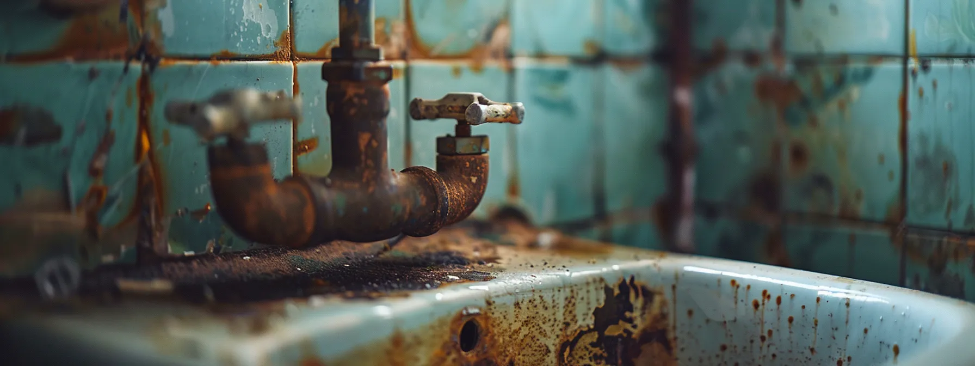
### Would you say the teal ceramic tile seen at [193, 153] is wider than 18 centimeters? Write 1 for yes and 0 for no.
0

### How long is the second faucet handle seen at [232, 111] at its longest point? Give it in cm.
7.4 centimeters

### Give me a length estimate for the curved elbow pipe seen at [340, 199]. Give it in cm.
16.1 centimeters

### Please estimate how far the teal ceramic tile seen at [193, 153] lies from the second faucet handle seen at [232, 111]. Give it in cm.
15.1 centimeters

